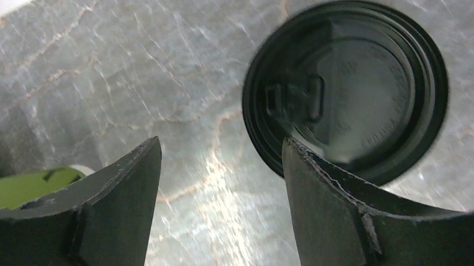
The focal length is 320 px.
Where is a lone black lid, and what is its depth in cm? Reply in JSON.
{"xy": [347, 89], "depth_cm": 15.8}
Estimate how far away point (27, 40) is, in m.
0.262
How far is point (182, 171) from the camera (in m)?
0.229
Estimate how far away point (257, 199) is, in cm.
21.4
